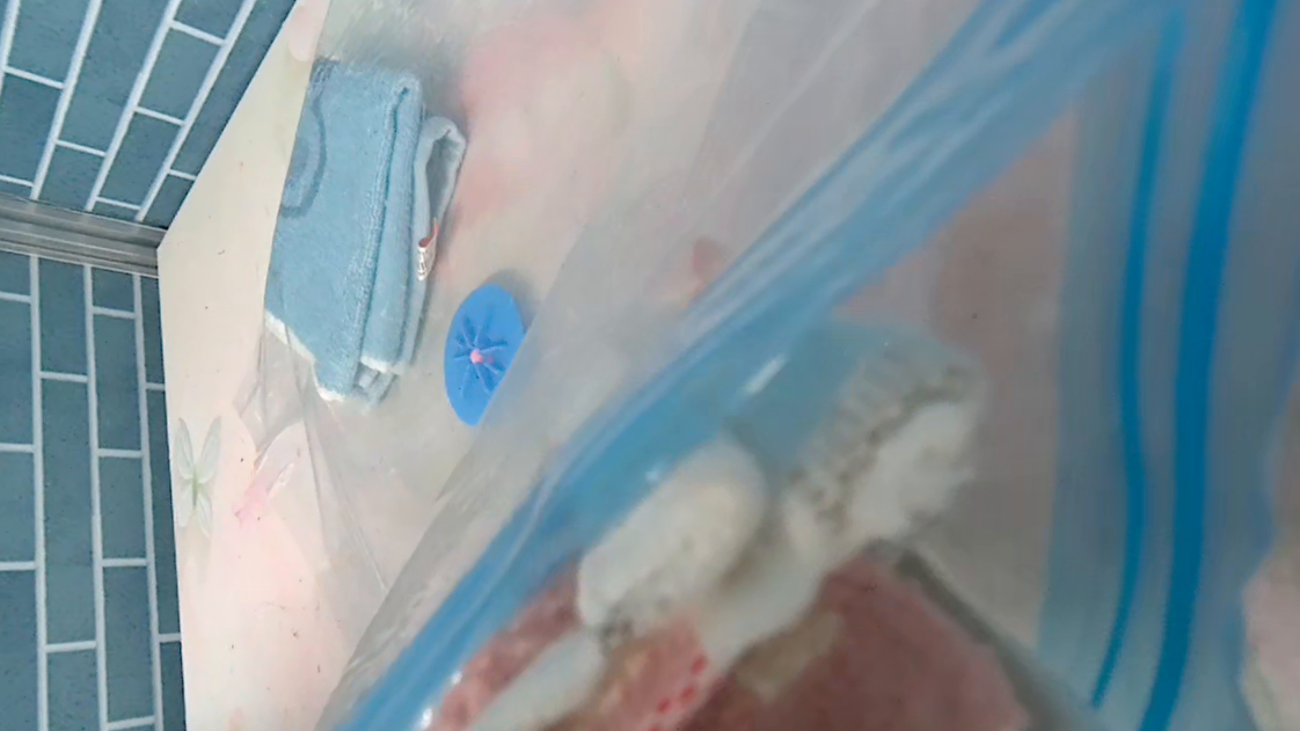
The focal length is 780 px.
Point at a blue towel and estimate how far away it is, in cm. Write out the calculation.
Pixel: (373, 151)
Edge pixels: (322, 394), (395, 72)
Size in pixels = sqrt((395 - 322)^2 + (394 - 72)^2) = 330 px
True size ≈ 15.7 cm
Distance = focal length * true size / size in pixels = 780 * 15.7 / 330 = 37.1 cm
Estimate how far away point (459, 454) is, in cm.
33.8
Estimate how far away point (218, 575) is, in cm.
56.0
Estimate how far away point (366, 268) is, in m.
0.378
